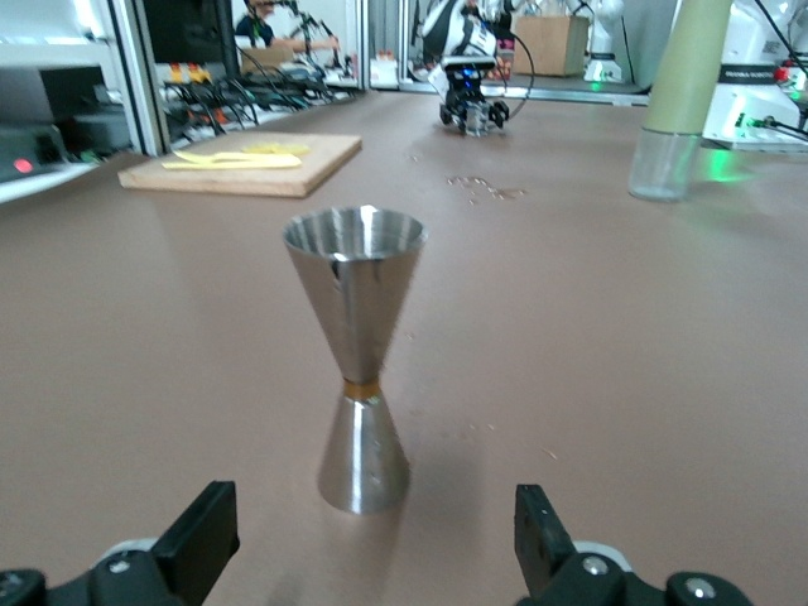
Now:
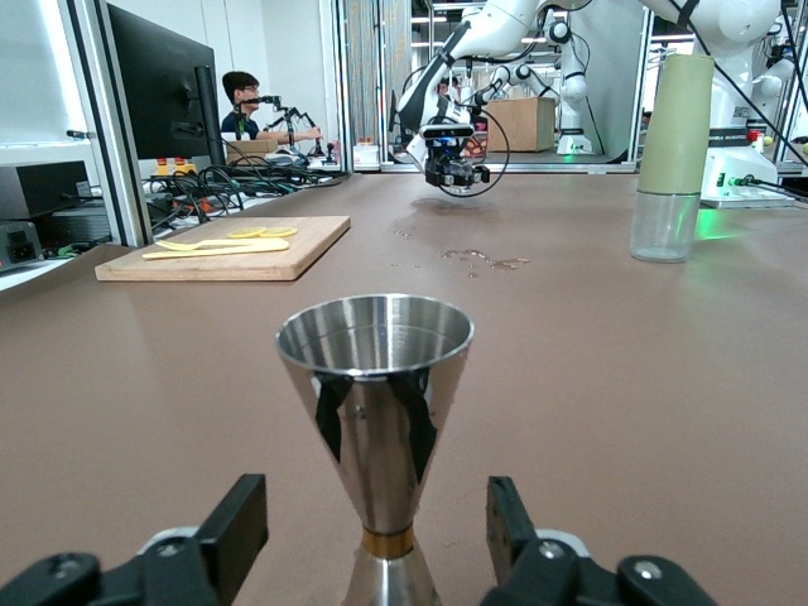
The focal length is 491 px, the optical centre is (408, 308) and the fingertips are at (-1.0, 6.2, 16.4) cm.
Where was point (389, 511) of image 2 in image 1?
[360, 365]
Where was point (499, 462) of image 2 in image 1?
[468, 360]
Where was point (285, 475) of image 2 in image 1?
[291, 359]
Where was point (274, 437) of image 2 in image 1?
[282, 330]
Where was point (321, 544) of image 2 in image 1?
[315, 406]
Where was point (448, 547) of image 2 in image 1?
[416, 414]
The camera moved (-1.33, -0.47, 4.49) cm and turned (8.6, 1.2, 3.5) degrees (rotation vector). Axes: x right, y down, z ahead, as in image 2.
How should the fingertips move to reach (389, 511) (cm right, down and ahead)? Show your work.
Match in image 1: (360, 365)
Lens distortion: small
With the camera's turn undone = (360, 365) rotated by (-8.6, -1.2, -3.5) degrees = (354, 445)
Shift in y = 445 - 511 = -66 px
Pixels from centre = 445 - 308 = 137 px
Depth = (focal length * move down - pixels from centre * move ahead) / shift = (491 * (-0.47) - 137 * 4.49) / (-66) = (-230.77 - 615.13) / (-66) = -845.9 / (-66) = 12.8 cm
Right of the camera = (x - centre x) * depth / focal length = (389 - 408) * 12.8 / 491 = -0.5 cm
Down from the camera = (y - centre y) * depth / focal length = (511 - 308) * 12.8 / 491 = 5.3 cm
Offset = (right, down, depth) - fingertips = (-0.5, 5.3, 12.8) - (-1.0, 6.2, 16.4) = (0.5, -0.9, -3.6) cm
Between the fingers? maybe
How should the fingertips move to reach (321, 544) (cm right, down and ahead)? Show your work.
Match in image 1: (315, 406)
Lens distortion: small
With the camera's turn undone = (315, 406) rotated by (-8.6, -1.2, -3.5) degrees = (309, 492)
Shift in y = 492 - 544 = -52 px
Pixels from centre = 492 - 308 = 184 px
Depth = (focal length * move down - pixels from centre * move ahead) / shift = (491 * (-0.47) - 184 * 4.49) / (-52) = (-230.77 - 826.16) / (-52) = -1056.93 / (-52) = 20.3 cm
Right of the camera = (x - centre x) * depth / focal length = (321 - 408) * 20.3 / 491 = -3.6 cm
Down from the camera = (y - centre y) * depth / focal length = (544 - 308) * 20.3 / 491 = 9.8 cm
Offset = (right, down, depth) - fingertips = (-3.6, 9.8, 20.3) - (-1.0, 6.2, 16.4) = (-2.6, 3.6, 3.9) cm
Between the fingers? no
